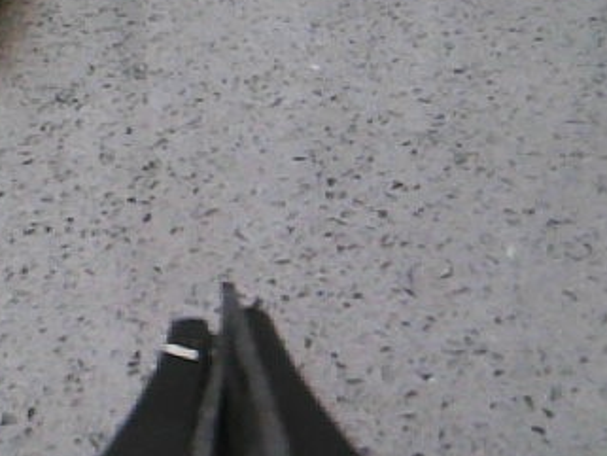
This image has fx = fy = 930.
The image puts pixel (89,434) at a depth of sixteen centimetres.
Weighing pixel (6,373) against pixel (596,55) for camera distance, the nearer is pixel (6,373).
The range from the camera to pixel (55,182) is twenty-one centimetres.
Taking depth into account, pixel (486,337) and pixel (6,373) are nine centimetres apart.
